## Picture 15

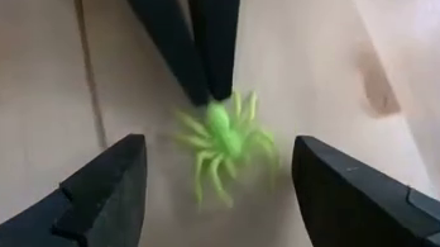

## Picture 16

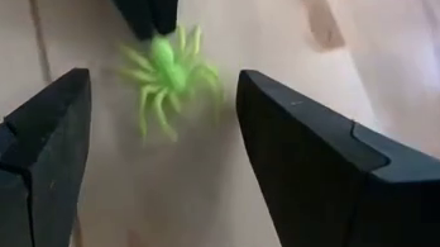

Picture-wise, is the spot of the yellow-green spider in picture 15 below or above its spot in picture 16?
below
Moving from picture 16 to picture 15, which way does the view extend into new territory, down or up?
up
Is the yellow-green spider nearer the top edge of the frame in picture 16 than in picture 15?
yes
